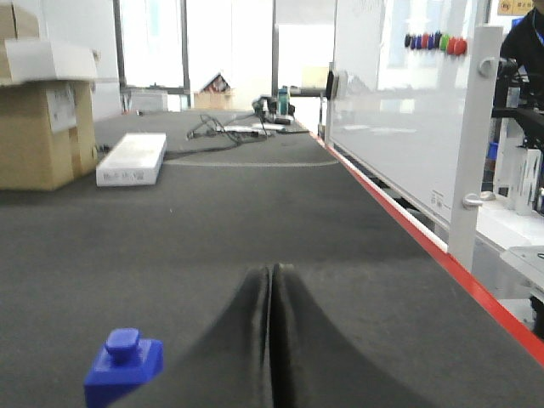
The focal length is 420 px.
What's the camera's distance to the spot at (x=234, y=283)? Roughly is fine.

57 cm

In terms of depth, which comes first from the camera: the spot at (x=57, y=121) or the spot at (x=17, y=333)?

the spot at (x=17, y=333)

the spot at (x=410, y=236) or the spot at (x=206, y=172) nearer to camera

the spot at (x=410, y=236)

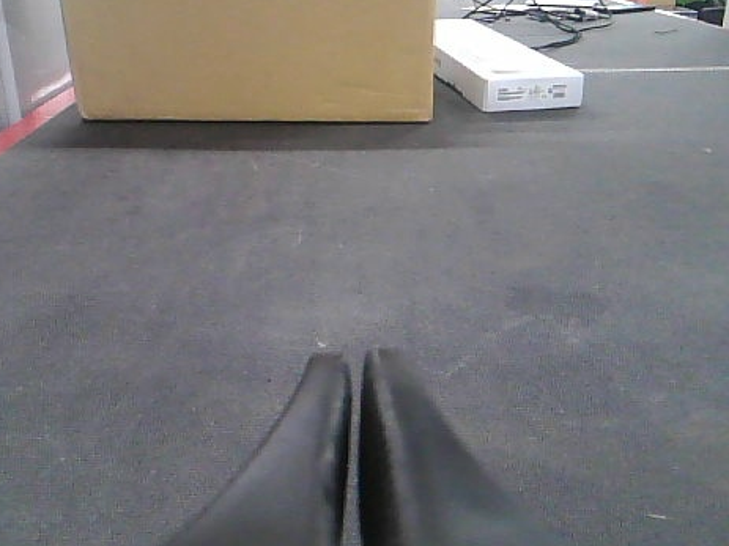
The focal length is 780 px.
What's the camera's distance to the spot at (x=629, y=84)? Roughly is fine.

120 cm

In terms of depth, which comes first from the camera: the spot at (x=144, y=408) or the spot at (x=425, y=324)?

the spot at (x=144, y=408)

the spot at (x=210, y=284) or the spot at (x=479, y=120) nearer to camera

the spot at (x=210, y=284)

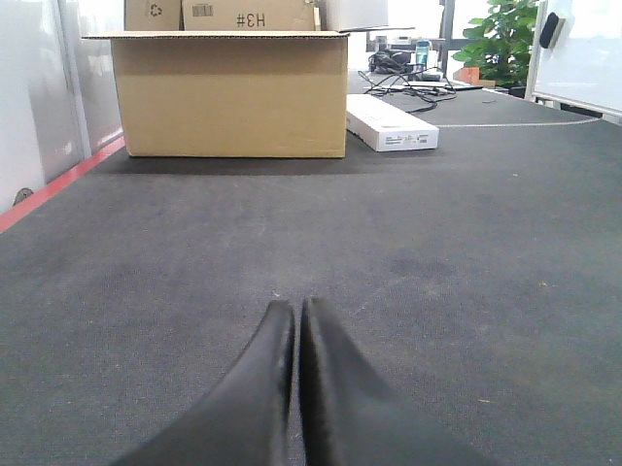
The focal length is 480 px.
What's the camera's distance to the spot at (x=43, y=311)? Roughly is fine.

47 cm

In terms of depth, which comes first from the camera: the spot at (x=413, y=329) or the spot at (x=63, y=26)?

the spot at (x=413, y=329)

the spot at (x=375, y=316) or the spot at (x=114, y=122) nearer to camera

the spot at (x=375, y=316)

